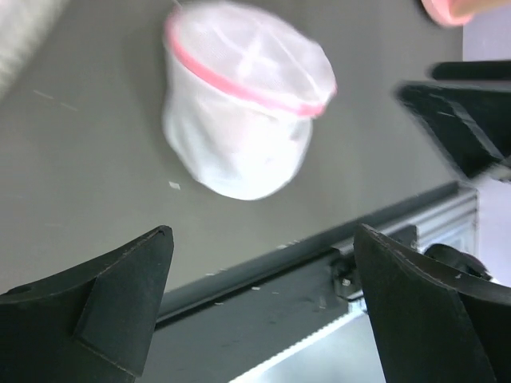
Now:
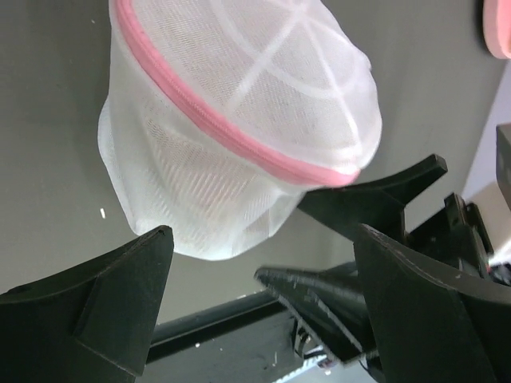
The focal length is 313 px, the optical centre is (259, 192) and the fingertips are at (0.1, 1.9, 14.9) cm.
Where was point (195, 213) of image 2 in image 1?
[234, 159]
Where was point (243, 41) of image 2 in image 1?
[236, 46]
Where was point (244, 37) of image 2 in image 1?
[236, 45]
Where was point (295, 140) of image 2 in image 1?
[280, 91]
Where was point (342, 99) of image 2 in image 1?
[300, 70]
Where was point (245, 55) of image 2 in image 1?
[239, 53]
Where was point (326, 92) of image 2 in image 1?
[290, 65]
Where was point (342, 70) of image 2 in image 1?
[297, 55]
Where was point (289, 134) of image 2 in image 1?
[276, 88]
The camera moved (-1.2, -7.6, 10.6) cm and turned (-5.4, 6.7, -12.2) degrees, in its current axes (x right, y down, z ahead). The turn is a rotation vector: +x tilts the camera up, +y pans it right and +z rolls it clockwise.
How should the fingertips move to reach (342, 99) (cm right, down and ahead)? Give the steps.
Same point in image 1: (300, 70)
Lens distortion: small
Without the rotation = (300, 70) rotated by (5.4, -6.7, 12.2) degrees = (293, 45)
Disparity in y = 45 - 99 = -54 px
Pixels from centre = 45 - 192 = -147 px
Depth = (focal length * move down - pixels from centre * move ahead) / disparity = (313 * (-7.6) - (-147) * 10.6) / (-54) = (-2378.8 - (-1558.2)) / (-54) = -820.6 / (-54) = 15.2 cm
Right of the camera = (x - centre x) * depth / focal length = (342 - 259) * 15.2 / 313 = 4.0 cm
Down from the camera = (y - centre y) * depth / focal length = (99 - 192) * 15.2 / 313 = -4.5 cm
Offset = (right, down, depth) - fingertips = (4.0, -4.5, 15.2) - (0.1, 1.9, 14.9) = (3.9, -6.4, 0.3) cm
Between the fingers? no
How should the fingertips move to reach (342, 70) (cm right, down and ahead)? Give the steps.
Same point in image 1: (297, 55)
Lens distortion: small
Without the rotation = (297, 55) rotated by (5.4, -6.7, 12.2) degrees = (293, 28)
Disparity in x = 293 - 342 = -49 px
Pixels from centre = 293 - 259 = 34 px
Depth = (focal length * move right - pixels from centre * move ahead) / disparity = (313 * (-1.2) - 34 * 10.6) / (-49) = (-375.6 - 360.4) / (-49) = -736 / (-49) = 15.0 cm
Right of the camera = (x - centre x) * depth / focal length = (342 - 259) * 15.0 / 313 = 4.0 cm
Down from the camera = (y - centre y) * depth / focal length = (70 - 192) * 15.0 / 313 = -5.8 cm
Offset = (right, down, depth) - fingertips = (4.0, -5.8, 15.0) - (0.1, 1.9, 14.9) = (3.9, -7.7, 0.1) cm
Between the fingers? no
